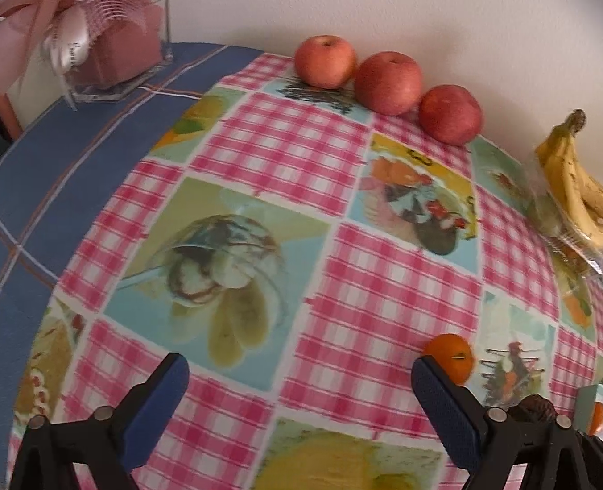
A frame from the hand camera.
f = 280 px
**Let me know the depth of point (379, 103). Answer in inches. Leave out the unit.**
10.2

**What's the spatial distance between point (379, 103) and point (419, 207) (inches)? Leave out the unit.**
5.3

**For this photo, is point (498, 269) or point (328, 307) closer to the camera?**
point (328, 307)

